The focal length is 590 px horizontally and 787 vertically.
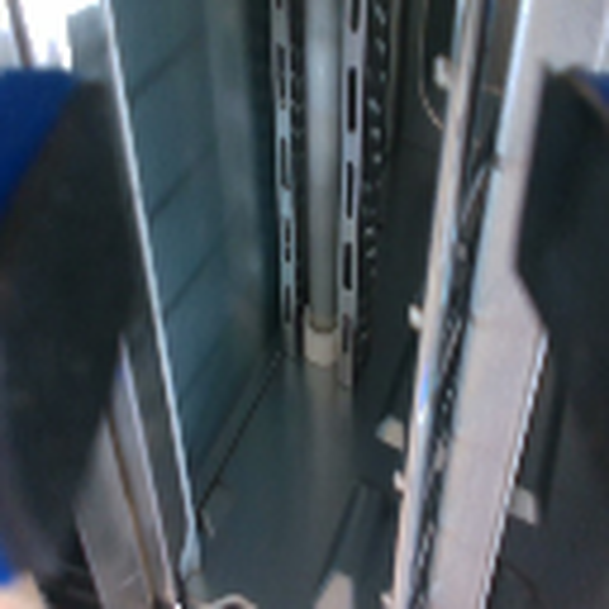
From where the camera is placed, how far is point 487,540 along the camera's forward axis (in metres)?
0.125

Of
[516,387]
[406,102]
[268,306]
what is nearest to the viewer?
[516,387]

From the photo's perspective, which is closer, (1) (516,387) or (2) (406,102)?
(1) (516,387)

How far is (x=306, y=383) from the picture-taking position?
0.748ft

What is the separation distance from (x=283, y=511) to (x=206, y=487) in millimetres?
27

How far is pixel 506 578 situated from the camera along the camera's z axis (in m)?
0.189

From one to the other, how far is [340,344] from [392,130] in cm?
12.0

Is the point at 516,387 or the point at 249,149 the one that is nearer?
the point at 516,387

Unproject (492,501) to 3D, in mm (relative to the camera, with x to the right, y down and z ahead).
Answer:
(38, 30, 119)

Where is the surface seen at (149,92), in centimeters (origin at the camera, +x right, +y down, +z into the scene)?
(-3.7, -3.7, 13.9)

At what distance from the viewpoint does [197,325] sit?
179mm

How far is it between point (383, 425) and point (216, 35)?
11.7 centimetres

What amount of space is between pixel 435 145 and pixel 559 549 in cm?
16.7

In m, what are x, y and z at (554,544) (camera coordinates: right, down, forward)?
(0.082, 0.060, 0.195)

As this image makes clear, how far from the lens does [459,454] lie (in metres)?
0.117

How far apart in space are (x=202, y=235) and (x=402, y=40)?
0.550 ft

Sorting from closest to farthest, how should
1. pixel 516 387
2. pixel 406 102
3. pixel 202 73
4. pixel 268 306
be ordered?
pixel 516 387 < pixel 202 73 < pixel 268 306 < pixel 406 102

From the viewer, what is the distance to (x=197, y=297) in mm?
176

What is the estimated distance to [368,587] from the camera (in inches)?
7.19

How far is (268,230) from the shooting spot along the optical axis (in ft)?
0.693

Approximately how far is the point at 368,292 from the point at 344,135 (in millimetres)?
51

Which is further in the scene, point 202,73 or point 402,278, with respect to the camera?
point 402,278

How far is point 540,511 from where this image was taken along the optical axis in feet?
0.661
